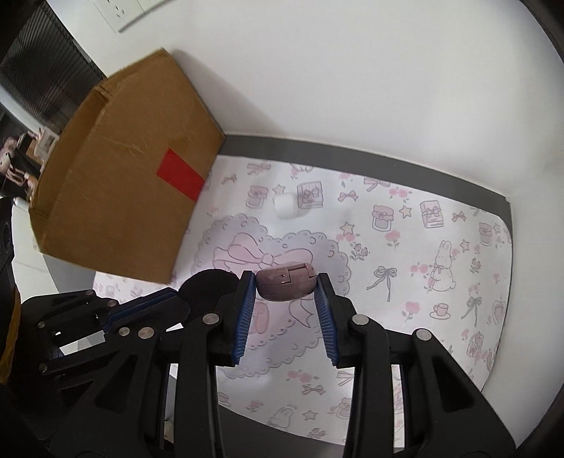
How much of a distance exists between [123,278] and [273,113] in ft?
1.374

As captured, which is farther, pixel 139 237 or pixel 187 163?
pixel 187 163

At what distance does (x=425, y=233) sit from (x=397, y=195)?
7.0cm

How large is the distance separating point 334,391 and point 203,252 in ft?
0.921

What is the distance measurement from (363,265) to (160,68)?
0.376 m

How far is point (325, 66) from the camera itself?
0.653ft

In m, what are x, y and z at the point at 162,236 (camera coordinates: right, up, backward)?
(-0.176, -0.020, -0.291)

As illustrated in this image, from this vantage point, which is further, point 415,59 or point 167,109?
point 167,109

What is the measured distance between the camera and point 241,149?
37.2 cm

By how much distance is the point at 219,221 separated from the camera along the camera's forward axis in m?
0.334

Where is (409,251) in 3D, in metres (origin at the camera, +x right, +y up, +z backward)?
(0.174, -0.038, -0.258)

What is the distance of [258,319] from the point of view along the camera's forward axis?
273mm

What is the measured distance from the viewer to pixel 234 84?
264 millimetres

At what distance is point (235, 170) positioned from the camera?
0.360 metres

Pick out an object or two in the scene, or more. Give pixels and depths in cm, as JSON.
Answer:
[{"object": "cardboard box", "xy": [120, 197], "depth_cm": 20.5}, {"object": "mauve egg-shaped case", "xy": [284, 284], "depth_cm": 10.9}, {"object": "patterned mat", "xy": [441, 218], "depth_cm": 25.9}, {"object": "small white cube", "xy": [286, 206], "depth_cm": 28.1}]

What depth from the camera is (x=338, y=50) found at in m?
0.172

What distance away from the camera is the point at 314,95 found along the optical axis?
0.816 ft

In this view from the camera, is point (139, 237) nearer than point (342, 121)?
Yes
